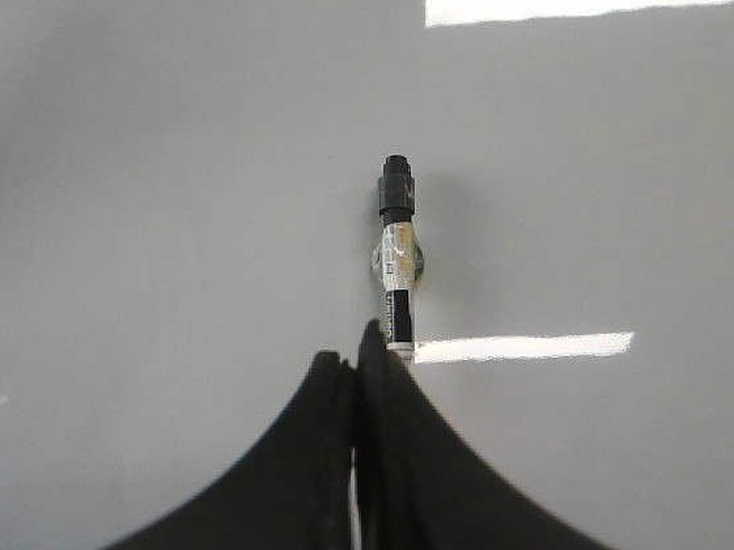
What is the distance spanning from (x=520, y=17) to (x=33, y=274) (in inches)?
13.32

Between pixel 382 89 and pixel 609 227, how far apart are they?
0.16 m

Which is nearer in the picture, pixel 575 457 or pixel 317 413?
pixel 317 413

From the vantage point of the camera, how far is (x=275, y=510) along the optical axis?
2.74 inches

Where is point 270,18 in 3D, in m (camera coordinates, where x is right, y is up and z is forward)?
(-0.063, 0.165, 0.410)

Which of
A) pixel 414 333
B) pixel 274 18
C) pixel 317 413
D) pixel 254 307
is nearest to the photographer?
pixel 317 413

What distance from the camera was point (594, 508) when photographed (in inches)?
13.72

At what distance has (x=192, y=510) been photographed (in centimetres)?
6.9

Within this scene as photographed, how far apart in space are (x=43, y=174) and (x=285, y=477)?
1.226ft

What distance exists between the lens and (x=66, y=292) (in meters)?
0.38

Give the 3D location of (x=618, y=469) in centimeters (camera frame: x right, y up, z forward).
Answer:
(13.5, -10.4, 35.2)

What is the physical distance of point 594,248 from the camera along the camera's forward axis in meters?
0.38

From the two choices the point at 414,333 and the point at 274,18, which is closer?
the point at 414,333

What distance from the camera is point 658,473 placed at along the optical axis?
352 millimetres

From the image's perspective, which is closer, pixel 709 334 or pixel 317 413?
pixel 317 413

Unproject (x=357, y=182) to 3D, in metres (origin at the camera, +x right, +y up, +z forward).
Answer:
(-0.006, 0.056, 0.387)

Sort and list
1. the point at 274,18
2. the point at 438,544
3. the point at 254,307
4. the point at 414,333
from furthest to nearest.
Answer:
1. the point at 274,18
2. the point at 254,307
3. the point at 414,333
4. the point at 438,544

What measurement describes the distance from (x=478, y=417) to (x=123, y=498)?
0.20 metres

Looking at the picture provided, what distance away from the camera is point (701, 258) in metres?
0.38

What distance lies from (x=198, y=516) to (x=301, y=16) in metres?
0.39

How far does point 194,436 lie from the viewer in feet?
1.18

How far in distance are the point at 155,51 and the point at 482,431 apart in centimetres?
30.6

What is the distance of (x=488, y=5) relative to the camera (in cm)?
41.1
